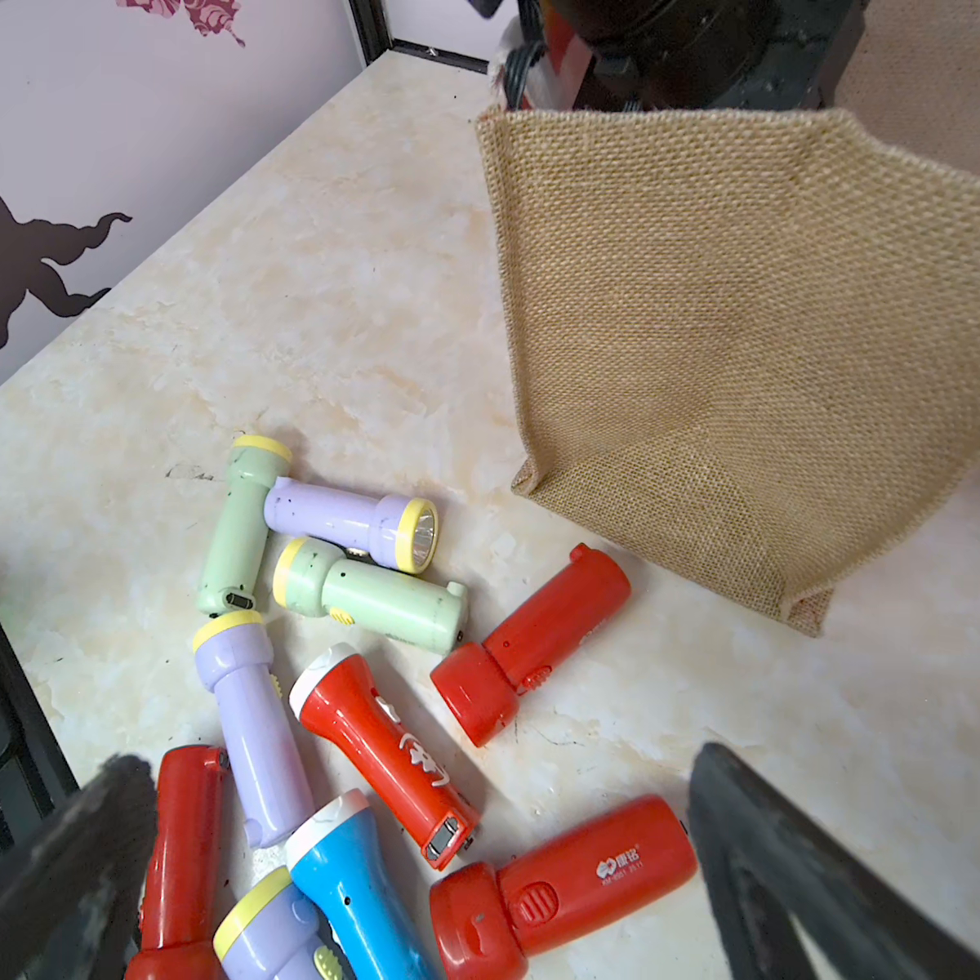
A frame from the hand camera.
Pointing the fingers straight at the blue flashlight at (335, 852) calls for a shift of 4 cm to the left and 19 cm down.
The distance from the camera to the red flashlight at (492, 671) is 30 cm.
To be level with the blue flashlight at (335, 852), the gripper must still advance 10 cm.
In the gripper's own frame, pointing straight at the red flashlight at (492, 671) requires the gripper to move down.
